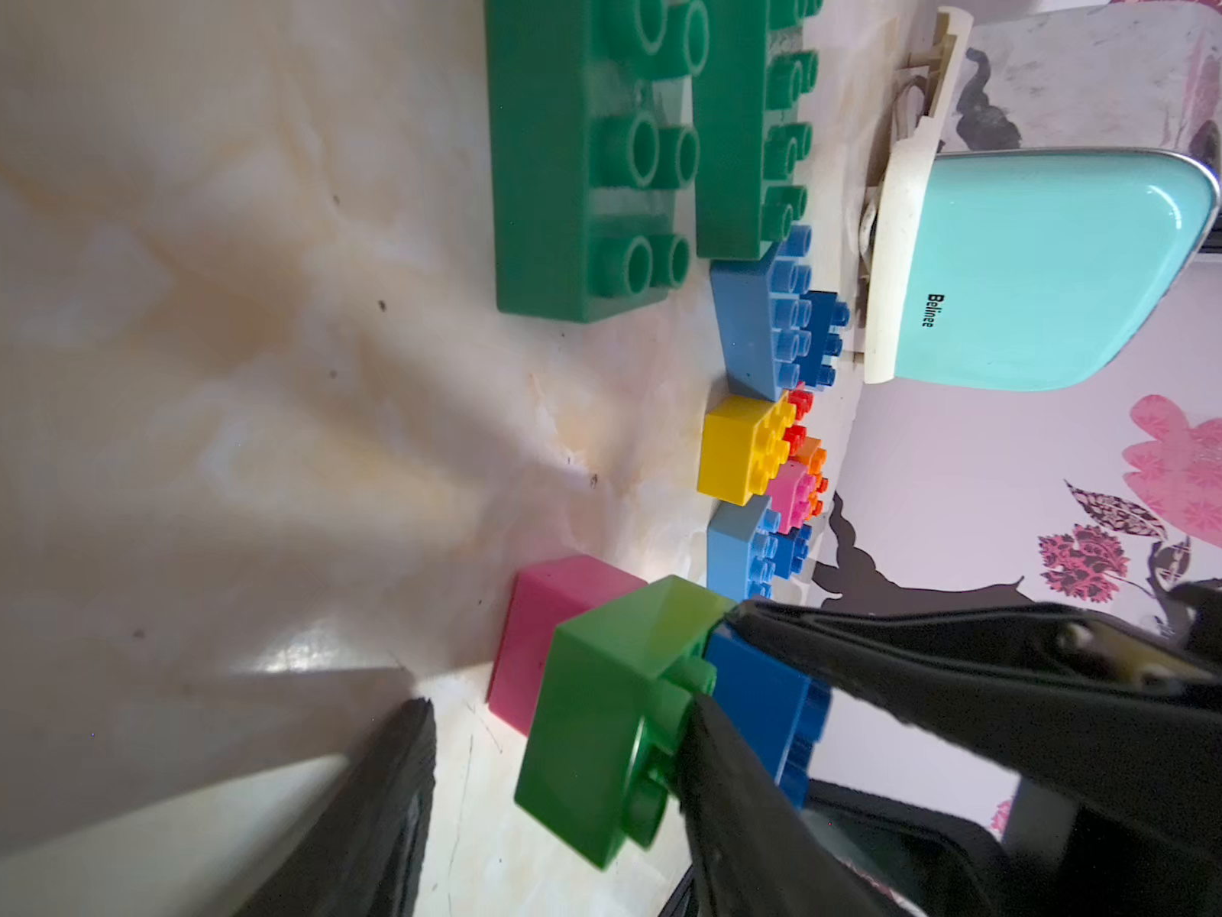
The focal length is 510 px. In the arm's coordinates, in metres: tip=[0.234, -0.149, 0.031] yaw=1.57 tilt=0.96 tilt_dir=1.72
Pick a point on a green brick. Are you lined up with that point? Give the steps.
Green brick: at (605, 716)
Where the gripper would land if lowered straight down: (550, 730)
Error right in the image: about -0.001 m
Error up in the image: about 0.012 m
Image right, in the arm's axes = (cos(yaw), sin(yaw)) = (cos(1.57), sin(1.57)) = (0.001, 1.000)
Image up, in the arm's axes = (-sin(yaw), cos(yaw)) = (-1.000, 0.001)
Move = error right * image right + error up * image up = -0.001 * (0.001, 1.000) + 0.012 * (-1.000, 0.001) = (-0.012, -0.001) m
Target = tip + move = (0.234, -0.149) + (-0.012, -0.001) = (0.222, -0.150) m
Distance to move = sqrt((-0.012)^2 + (-0.001)^2) = 0.012 m
Lined up (within 0.02 m)? 0.012 < 0.02, so yes
